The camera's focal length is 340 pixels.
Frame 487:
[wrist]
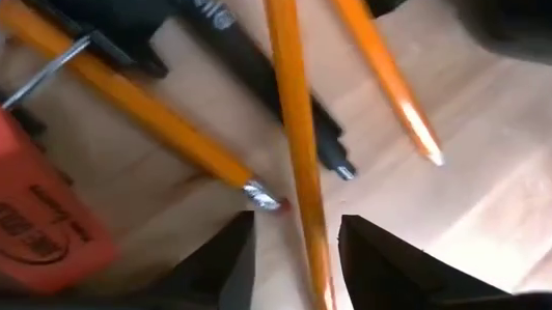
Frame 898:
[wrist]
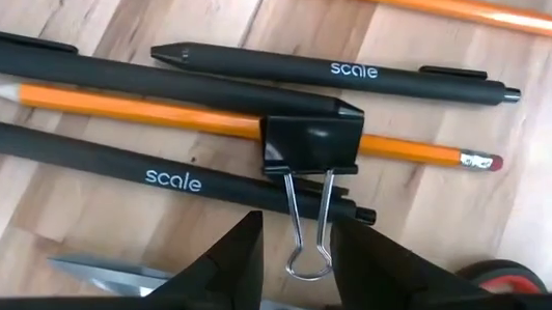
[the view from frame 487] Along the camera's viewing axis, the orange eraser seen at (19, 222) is 0.065 m out.
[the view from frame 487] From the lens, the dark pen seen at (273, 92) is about 0.093 m away.
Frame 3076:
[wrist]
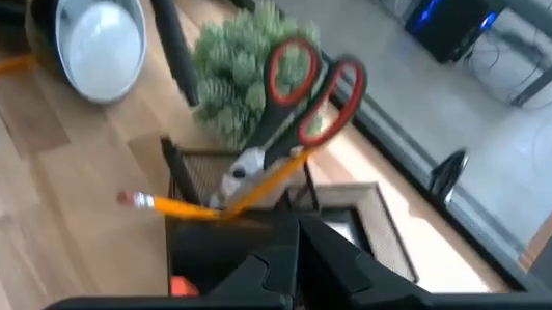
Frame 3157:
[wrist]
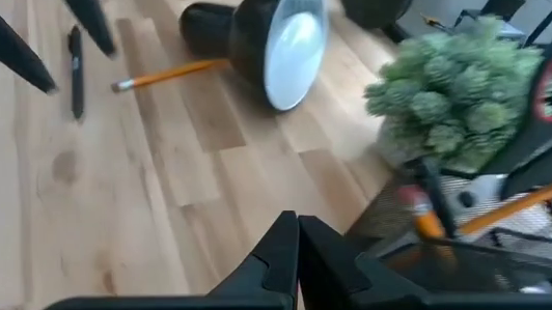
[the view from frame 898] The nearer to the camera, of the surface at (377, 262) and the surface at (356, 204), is the surface at (377, 262).
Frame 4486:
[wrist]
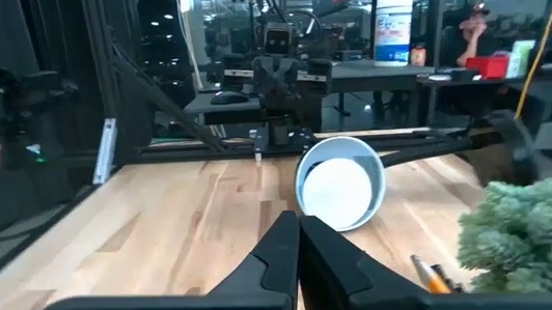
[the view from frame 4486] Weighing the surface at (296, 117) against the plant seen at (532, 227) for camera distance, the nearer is the plant seen at (532, 227).
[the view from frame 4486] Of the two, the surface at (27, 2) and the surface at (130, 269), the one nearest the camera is the surface at (130, 269).
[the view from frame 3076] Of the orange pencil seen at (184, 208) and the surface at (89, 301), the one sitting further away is the orange pencil seen at (184, 208).
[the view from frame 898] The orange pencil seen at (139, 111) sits 0.112 m from the camera.
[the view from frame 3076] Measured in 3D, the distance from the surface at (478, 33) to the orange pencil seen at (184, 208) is 2.990 m.
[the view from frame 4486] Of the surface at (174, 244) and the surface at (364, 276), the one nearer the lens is the surface at (364, 276).
